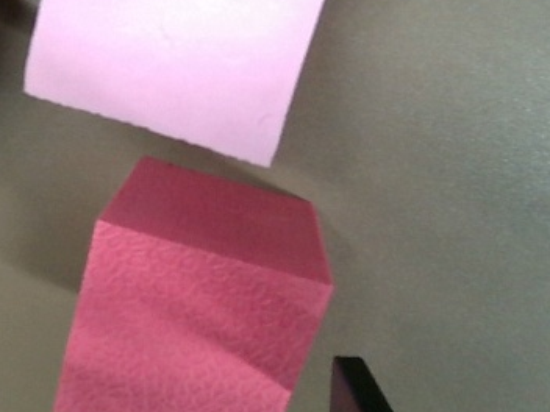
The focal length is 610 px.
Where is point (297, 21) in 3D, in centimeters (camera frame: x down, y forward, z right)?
(-4.0, 12.8, 0.5)

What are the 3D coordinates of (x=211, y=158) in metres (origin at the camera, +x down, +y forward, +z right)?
(-0.016, 0.199, -0.021)

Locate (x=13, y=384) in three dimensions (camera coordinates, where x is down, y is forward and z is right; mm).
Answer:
(70, 228, -101)

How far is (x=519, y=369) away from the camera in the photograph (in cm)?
23.0

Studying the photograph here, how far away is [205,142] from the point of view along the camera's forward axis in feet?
0.449

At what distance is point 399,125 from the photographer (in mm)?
197

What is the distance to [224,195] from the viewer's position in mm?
187

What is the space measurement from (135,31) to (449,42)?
0.103 metres

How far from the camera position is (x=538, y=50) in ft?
0.624

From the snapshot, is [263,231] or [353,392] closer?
[353,392]

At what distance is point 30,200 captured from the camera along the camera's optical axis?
0.202m

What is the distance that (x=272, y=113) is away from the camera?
0.135 meters

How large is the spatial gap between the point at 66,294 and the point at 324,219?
3.78 inches

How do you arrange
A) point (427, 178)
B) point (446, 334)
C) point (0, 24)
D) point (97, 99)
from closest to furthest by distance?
1. point (97, 99)
2. point (0, 24)
3. point (427, 178)
4. point (446, 334)

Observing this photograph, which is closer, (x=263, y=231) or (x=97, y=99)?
(x=97, y=99)

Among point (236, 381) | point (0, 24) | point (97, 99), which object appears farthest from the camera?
point (0, 24)

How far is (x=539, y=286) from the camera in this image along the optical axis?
8.62 inches

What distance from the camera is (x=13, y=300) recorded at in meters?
0.215

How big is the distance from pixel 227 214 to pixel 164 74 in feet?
0.176

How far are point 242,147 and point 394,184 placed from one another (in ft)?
0.265

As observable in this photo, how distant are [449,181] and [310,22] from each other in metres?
0.095

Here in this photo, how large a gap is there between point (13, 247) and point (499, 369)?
7.00 inches

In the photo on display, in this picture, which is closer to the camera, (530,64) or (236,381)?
(236,381)
